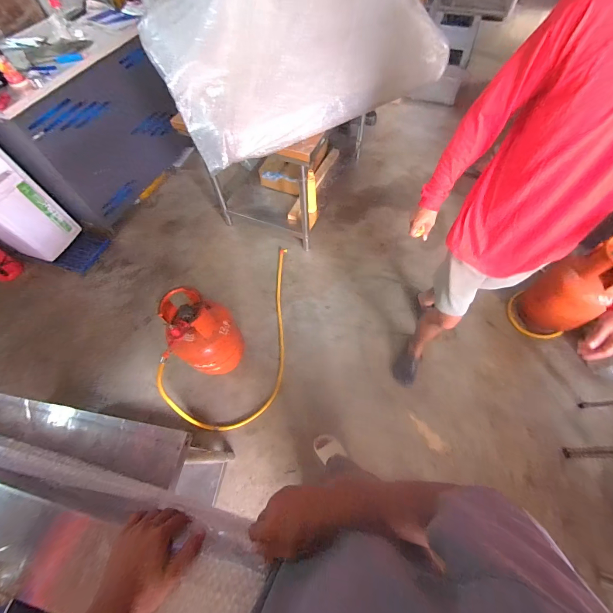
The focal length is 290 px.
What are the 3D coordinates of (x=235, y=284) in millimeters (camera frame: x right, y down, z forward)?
(-509, -155, 2051)

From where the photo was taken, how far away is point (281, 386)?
1614 mm

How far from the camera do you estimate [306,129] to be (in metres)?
1.344

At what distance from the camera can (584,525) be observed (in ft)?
4.280

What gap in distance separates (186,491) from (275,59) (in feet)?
6.001

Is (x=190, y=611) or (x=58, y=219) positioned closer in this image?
(x=190, y=611)

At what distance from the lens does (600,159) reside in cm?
62.3

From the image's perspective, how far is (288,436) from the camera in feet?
4.911

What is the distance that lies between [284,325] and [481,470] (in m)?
1.252

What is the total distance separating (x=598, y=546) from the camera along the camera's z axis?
4.115 feet

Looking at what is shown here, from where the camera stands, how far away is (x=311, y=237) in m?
2.086

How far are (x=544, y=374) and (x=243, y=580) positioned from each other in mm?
1842

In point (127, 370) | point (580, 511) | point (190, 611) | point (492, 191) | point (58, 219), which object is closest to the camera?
point (190, 611)

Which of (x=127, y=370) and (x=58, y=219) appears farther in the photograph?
(x=58, y=219)

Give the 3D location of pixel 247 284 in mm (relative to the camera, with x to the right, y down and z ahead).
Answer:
(-424, -162, 2063)

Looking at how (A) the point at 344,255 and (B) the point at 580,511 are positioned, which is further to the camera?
(A) the point at 344,255

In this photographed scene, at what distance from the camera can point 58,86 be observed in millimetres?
1652

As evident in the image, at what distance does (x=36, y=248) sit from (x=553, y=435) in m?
3.445

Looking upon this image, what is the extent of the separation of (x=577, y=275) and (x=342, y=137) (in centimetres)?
193.0

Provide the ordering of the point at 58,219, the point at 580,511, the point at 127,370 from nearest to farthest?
the point at 580,511 < the point at 127,370 < the point at 58,219

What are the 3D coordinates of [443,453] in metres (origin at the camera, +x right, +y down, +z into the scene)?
(0.664, 0.713, 1.383)

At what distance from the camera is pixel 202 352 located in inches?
50.87

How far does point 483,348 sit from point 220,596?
172.2 centimetres
